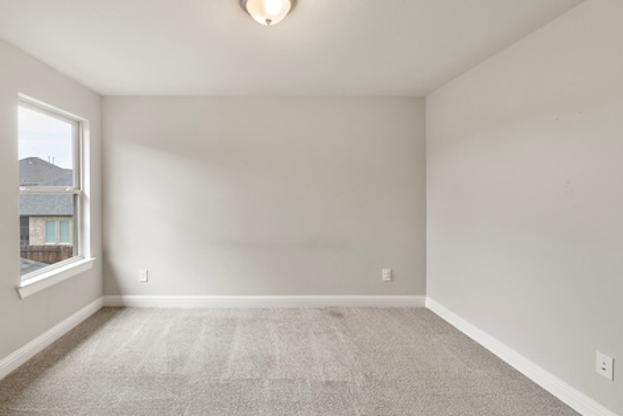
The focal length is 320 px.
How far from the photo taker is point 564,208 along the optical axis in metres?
2.08

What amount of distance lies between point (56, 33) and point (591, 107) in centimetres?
317

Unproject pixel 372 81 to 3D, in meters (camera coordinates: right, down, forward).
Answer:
(0.54, -1.19, 3.01)

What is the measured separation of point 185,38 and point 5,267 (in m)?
1.95

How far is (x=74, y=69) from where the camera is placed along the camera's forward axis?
7.73 feet

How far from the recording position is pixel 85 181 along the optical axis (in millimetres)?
2875

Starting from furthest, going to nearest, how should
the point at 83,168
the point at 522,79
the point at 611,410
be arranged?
the point at 83,168 > the point at 522,79 > the point at 611,410

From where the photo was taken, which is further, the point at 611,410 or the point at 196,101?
the point at 196,101

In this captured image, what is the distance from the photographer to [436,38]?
2227 mm

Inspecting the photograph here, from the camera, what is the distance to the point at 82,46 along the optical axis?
6.51ft

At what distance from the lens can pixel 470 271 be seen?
2938 mm

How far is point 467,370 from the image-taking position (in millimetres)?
2381

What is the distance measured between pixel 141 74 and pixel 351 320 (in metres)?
2.96

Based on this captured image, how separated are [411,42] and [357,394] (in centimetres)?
232

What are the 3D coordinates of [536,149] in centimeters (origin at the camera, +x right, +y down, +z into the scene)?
(141, -38, 223)

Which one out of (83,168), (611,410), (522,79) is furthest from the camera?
(83,168)

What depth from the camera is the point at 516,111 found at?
2.39m

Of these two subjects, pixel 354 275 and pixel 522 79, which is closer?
pixel 522 79

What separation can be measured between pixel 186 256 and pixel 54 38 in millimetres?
2201

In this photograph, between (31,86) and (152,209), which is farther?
(152,209)

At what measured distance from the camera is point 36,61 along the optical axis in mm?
2117

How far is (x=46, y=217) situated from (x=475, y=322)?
3748 millimetres

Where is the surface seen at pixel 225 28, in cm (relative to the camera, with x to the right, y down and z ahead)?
(-55, -111, 186)
